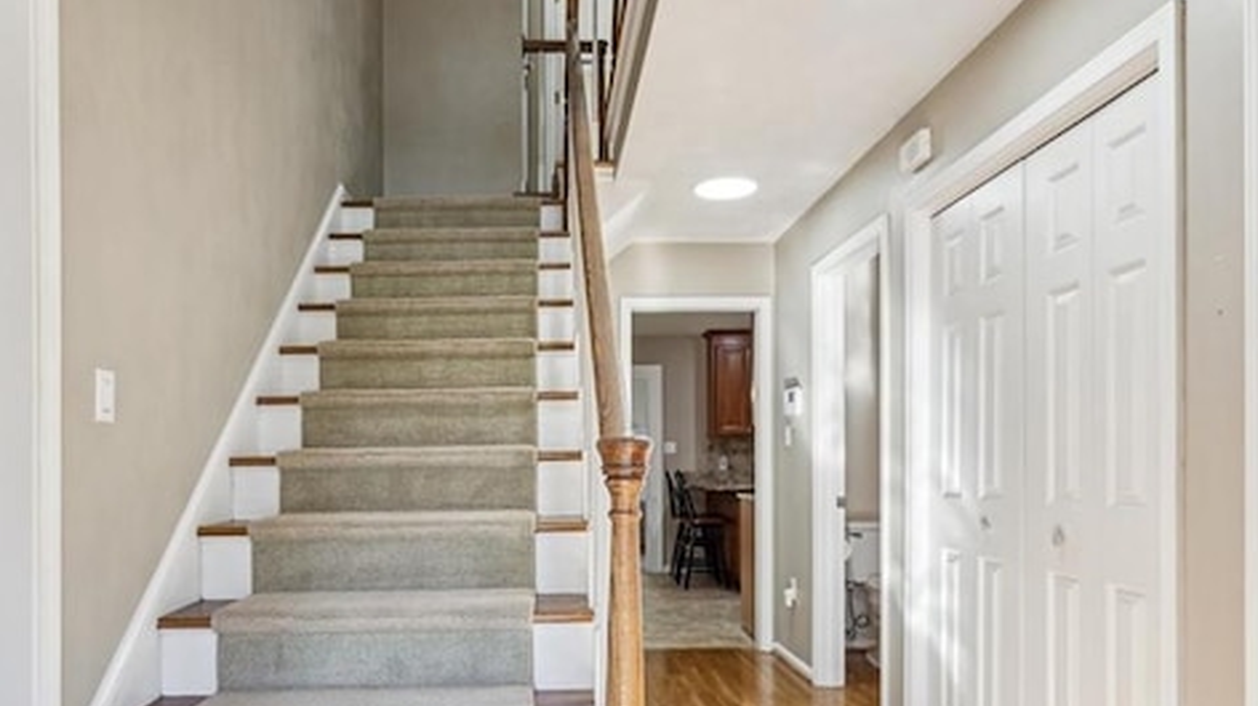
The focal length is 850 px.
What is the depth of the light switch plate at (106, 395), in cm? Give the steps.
Edge pixels: (105, 368), (104, 423)
Physical size: about 11.9 cm
Size in pixels = sqrt((105 - 104)^2 + (423 - 368)^2) = 55 px
Distance = focal length * physical size / size in pixels = 850 * 11.9 / 55 = 183.9 cm
